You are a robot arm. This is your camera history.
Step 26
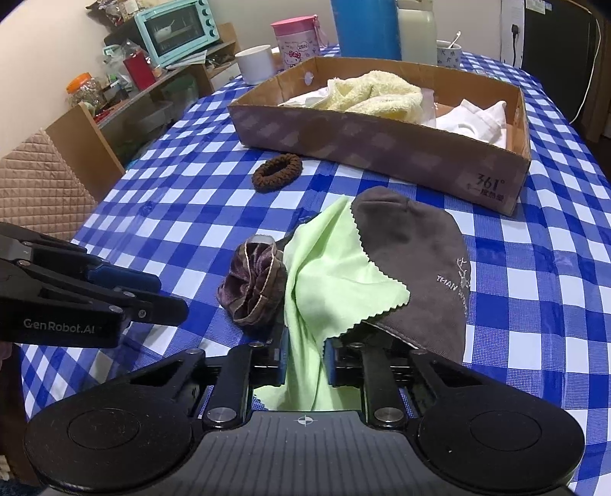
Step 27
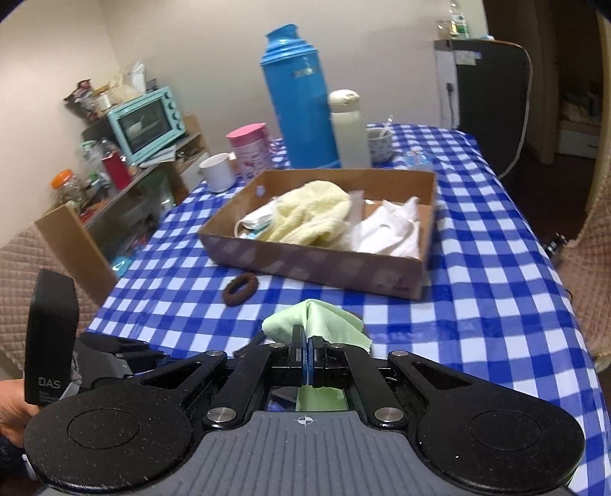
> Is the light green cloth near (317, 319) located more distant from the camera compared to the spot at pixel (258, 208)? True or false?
false
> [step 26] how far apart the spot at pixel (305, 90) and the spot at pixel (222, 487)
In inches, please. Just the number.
19.7
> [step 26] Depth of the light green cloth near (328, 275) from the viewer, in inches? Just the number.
5.8
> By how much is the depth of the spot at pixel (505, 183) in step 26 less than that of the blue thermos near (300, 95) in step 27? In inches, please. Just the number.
12.3
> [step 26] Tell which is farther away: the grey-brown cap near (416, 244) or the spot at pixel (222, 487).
grey-brown cap near (416, 244)
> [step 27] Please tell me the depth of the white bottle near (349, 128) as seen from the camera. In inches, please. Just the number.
20.3
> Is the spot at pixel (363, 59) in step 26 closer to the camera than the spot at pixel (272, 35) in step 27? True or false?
true
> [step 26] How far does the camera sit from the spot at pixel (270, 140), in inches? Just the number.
12.7
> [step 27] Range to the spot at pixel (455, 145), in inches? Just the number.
24.7
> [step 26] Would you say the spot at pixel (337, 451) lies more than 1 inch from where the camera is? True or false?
true
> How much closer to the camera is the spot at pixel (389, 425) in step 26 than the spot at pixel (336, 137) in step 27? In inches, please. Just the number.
19.7
